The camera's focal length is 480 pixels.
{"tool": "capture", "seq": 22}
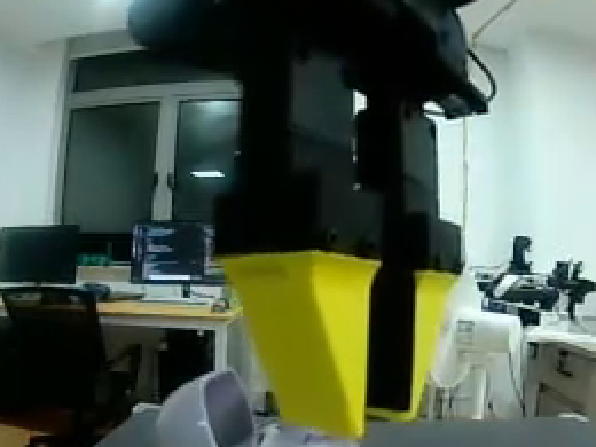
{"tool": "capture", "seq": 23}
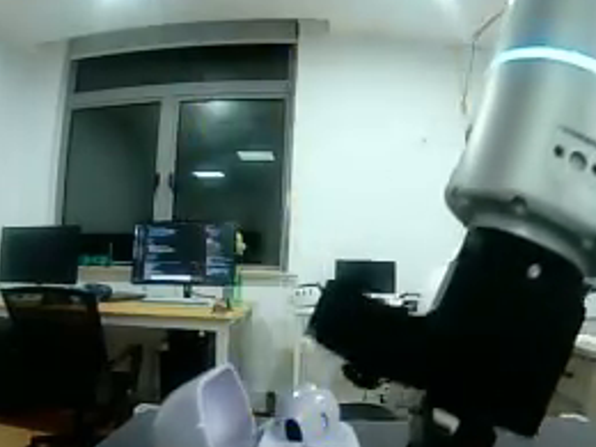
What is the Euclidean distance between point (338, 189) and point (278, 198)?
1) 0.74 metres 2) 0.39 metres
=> 2) 0.39 metres
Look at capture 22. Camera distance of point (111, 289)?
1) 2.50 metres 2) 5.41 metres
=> 1) 2.50 metres
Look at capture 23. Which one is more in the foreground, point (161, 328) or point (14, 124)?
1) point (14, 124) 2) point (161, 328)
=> 2) point (161, 328)
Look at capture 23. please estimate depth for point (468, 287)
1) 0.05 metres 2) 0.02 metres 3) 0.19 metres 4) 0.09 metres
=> 3) 0.19 metres
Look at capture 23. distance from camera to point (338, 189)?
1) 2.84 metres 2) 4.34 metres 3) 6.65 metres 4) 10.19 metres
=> 1) 2.84 metres
